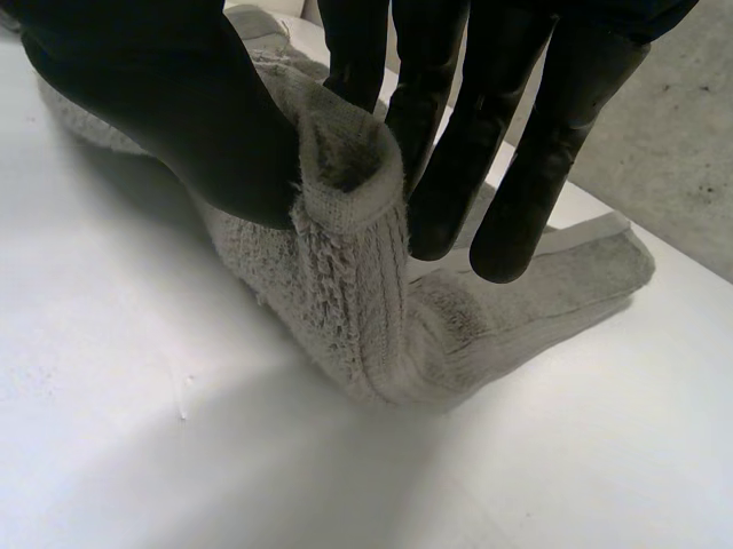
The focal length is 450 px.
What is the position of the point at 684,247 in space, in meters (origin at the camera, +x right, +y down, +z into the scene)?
(0.409, -0.029, 0.568)

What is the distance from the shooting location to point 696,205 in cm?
55.0

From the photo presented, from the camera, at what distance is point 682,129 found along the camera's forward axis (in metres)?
0.544

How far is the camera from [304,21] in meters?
0.885

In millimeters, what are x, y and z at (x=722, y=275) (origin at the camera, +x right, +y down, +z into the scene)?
(441, 5, 548)

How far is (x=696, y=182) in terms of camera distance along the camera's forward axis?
1.788 feet

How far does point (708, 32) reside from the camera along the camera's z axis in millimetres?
509

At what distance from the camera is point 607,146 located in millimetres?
603

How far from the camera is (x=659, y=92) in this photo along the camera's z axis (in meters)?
0.551

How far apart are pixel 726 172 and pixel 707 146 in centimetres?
3.7

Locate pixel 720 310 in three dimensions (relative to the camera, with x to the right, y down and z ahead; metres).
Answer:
(0.383, 0.043, 0.477)

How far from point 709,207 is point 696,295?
0.132 metres

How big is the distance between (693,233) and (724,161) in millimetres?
89

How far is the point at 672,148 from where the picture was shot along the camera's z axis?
21.83 inches

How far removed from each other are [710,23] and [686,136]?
0.122m

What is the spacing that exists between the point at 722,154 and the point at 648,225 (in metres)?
0.110

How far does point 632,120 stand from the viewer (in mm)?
576
